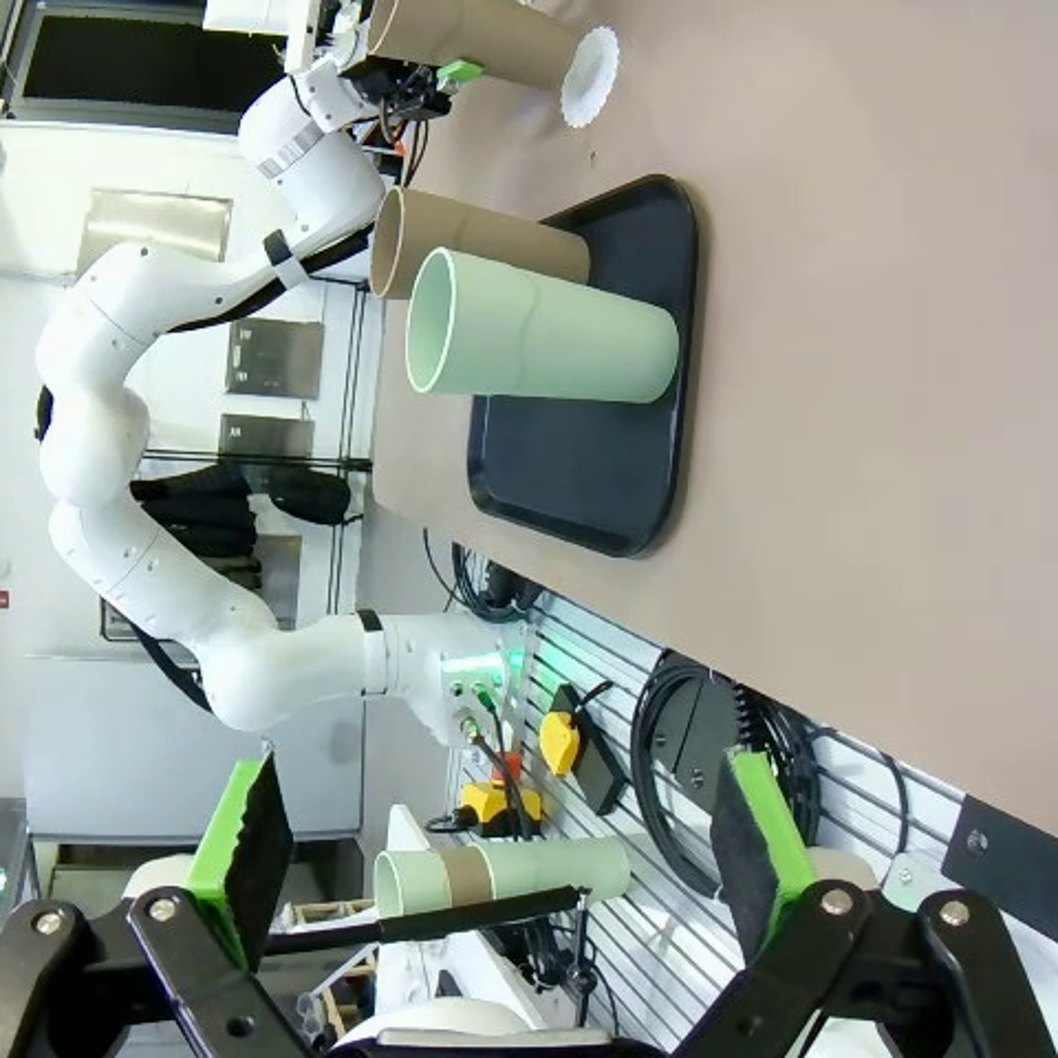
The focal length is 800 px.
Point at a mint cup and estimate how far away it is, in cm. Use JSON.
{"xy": [499, 329], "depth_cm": 43.5}
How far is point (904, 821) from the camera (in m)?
0.46
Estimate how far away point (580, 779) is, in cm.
84.8
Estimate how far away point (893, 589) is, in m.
0.34
